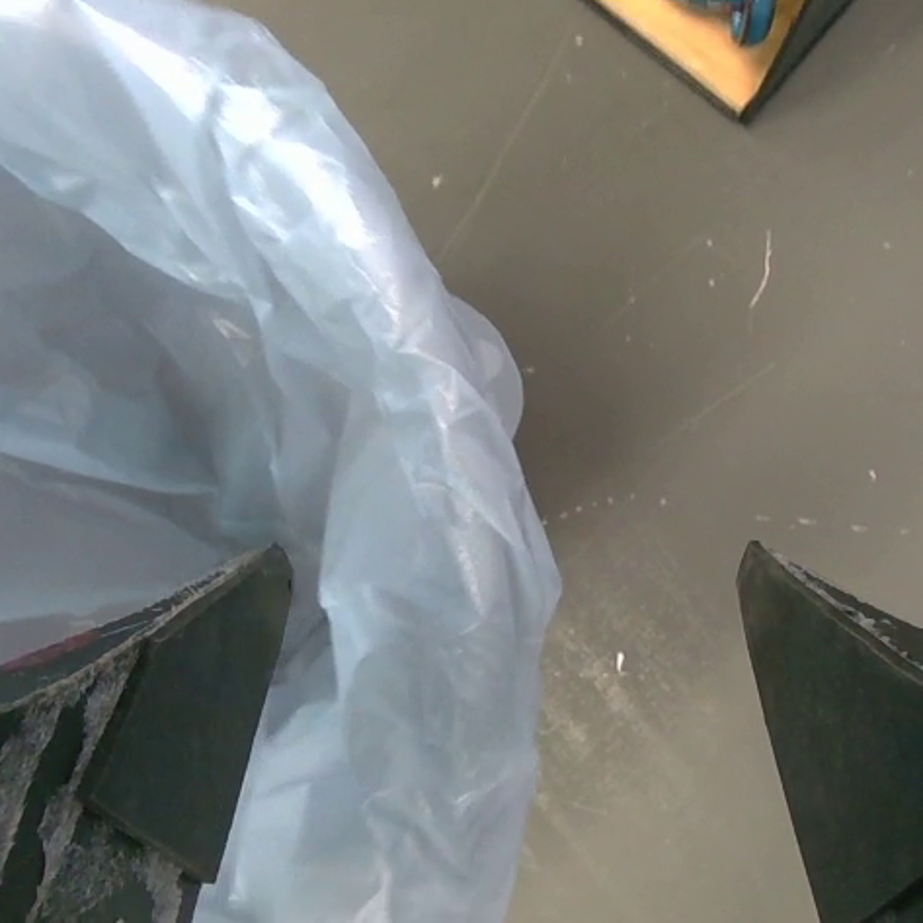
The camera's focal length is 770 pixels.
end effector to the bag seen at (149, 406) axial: 0.136 meters
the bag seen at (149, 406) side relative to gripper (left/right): left
